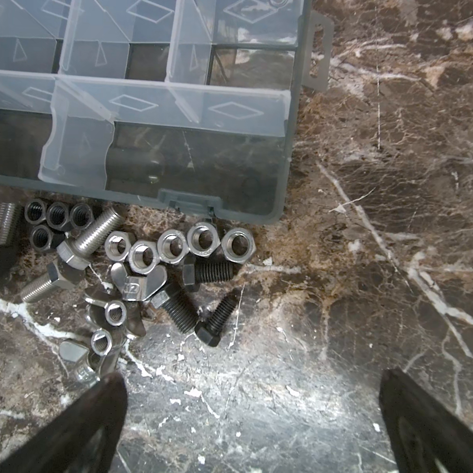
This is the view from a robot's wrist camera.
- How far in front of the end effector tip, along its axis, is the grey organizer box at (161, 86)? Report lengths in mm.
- 112 mm forward.
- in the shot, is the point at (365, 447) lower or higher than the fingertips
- In the shot, the point at (365, 447) appears lower than the fingertips.
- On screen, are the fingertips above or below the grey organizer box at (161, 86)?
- The fingertips appear below the grey organizer box at (161, 86) in the photo.
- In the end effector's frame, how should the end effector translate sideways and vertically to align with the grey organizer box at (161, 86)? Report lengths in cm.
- It's 5.2 cm to the left and 9.0 cm up in the gripper's frame.
